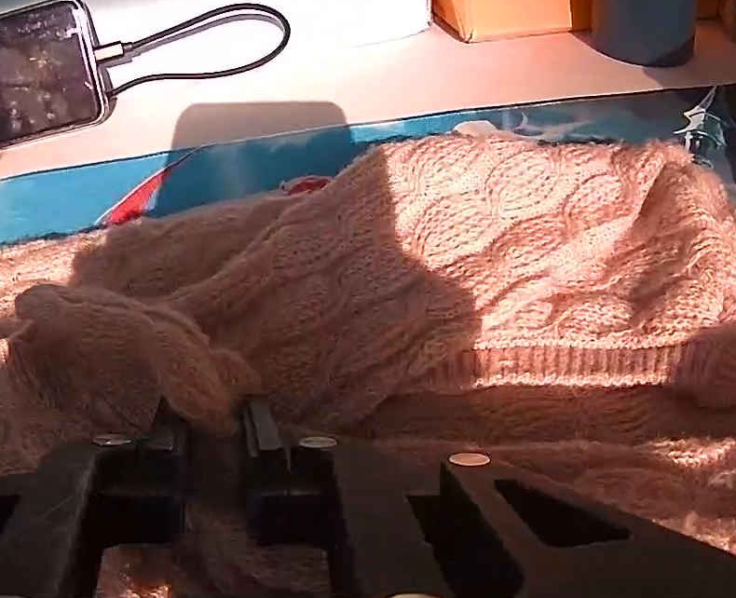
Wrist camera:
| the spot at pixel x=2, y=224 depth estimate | 28.2 centimeters |
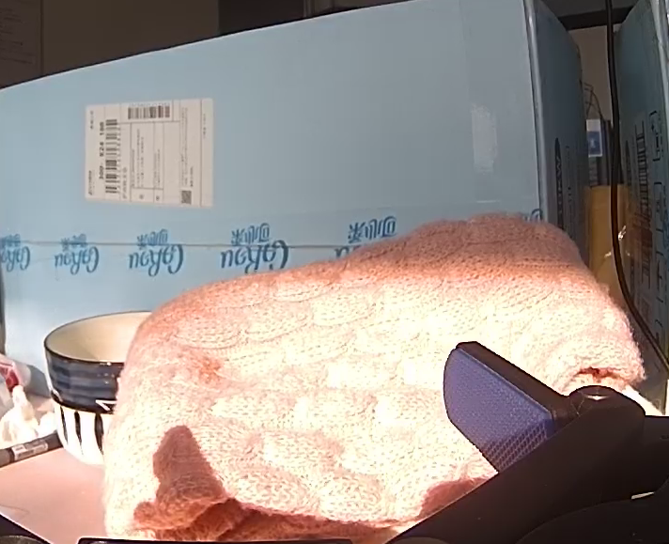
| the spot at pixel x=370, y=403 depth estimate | 24.9 centimeters |
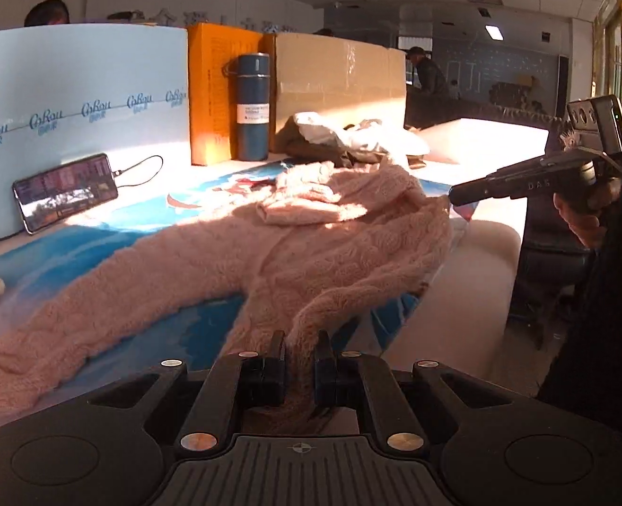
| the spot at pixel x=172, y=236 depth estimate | 30.3 centimeters |
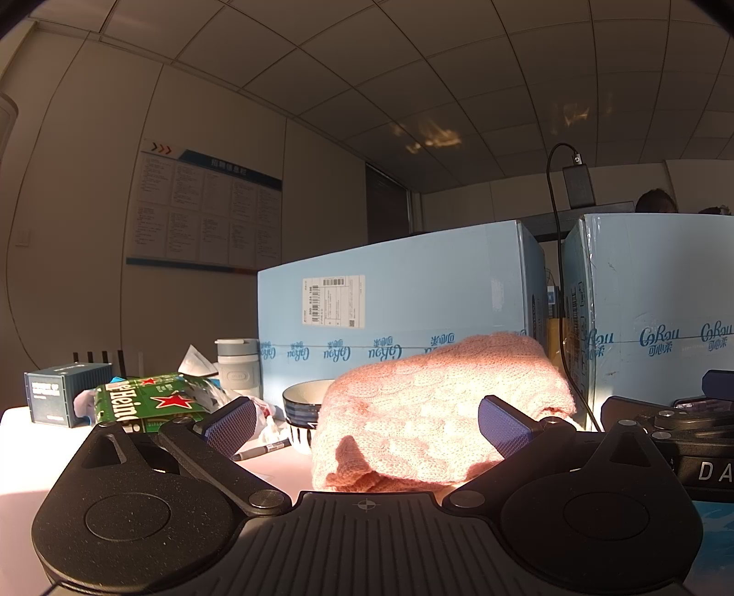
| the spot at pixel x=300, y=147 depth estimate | 265.0 centimeters |
